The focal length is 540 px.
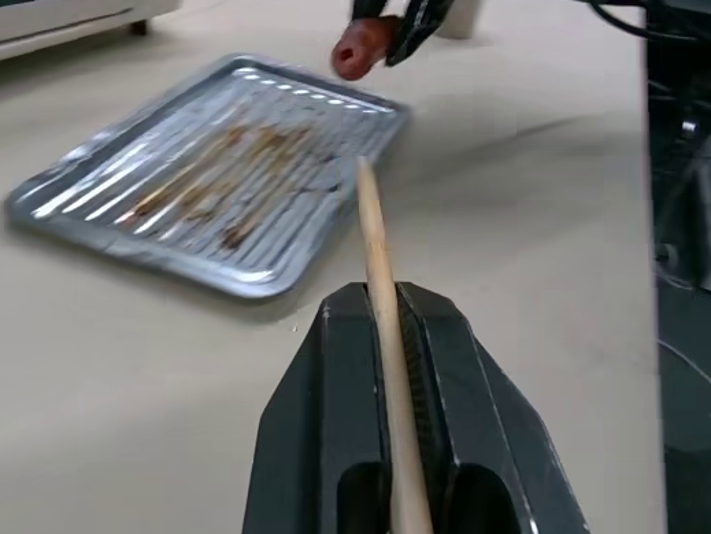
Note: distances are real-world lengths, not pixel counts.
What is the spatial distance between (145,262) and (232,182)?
0.08 m

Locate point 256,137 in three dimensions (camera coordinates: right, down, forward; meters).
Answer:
(-0.059, -0.076, 0.315)

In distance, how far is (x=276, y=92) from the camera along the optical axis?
0.37m

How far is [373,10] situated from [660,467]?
246 millimetres

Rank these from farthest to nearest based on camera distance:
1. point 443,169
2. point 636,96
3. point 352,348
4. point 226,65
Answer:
point 636,96
point 226,65
point 443,169
point 352,348

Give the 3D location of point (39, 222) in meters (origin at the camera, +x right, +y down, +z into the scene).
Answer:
(-0.137, -0.019, 0.225)

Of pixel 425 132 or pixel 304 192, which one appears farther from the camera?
pixel 425 132

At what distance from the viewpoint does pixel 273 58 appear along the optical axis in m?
0.44

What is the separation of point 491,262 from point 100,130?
0.754 feet

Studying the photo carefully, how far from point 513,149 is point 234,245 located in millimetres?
204

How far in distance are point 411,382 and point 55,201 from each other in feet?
0.74

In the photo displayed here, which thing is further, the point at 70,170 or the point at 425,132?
the point at 425,132

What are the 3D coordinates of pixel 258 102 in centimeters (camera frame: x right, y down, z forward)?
(-6.5, -11.0, 35.4)

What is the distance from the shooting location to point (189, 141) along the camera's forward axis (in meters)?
0.30

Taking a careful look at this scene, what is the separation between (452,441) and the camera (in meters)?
0.06

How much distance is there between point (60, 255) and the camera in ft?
0.71

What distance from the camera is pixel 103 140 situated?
0.927 feet

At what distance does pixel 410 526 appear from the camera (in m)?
0.06

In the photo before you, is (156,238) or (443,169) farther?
(443,169)

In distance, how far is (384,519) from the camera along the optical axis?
0.204 ft

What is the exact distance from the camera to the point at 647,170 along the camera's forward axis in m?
0.35

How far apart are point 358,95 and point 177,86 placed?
122 millimetres

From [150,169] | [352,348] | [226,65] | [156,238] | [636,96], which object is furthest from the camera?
[636,96]
